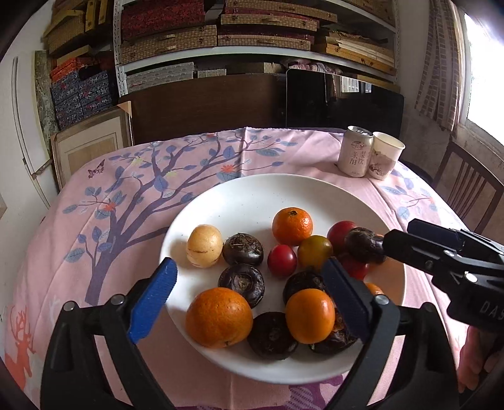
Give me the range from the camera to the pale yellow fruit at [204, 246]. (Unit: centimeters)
around 16.8 centimeters
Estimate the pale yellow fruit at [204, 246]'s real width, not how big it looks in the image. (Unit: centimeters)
around 3.4 centimeters
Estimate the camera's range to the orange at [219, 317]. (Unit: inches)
around 4.1 inches
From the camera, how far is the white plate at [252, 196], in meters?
around 0.265 meters
